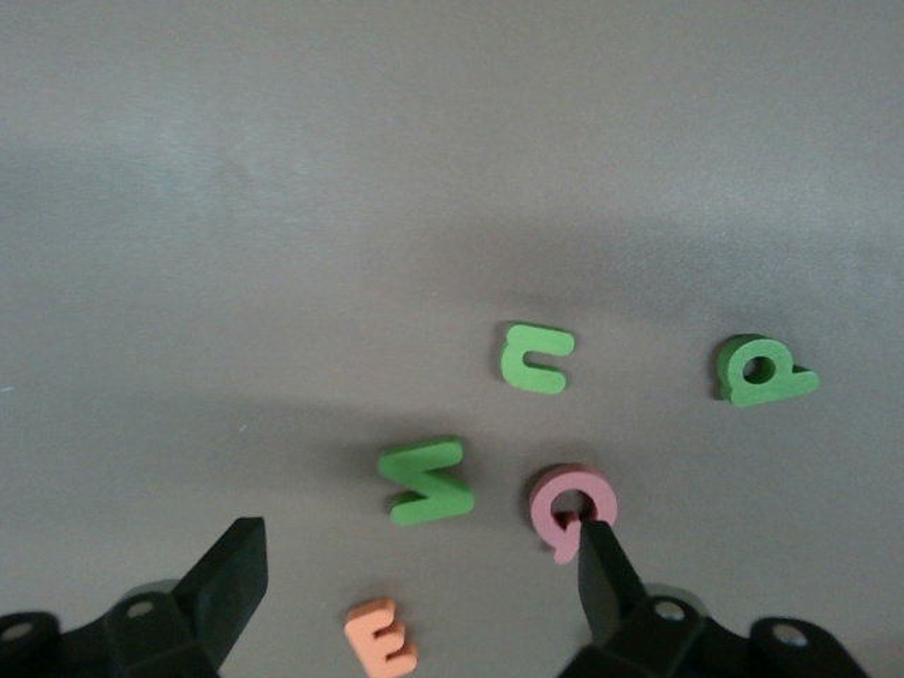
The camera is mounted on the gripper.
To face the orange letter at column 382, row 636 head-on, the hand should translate two centimetres left and six centimetres down.
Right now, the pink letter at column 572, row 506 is eight centimetres from the gripper tips.
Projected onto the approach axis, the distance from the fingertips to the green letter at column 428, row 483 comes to four centimetres.
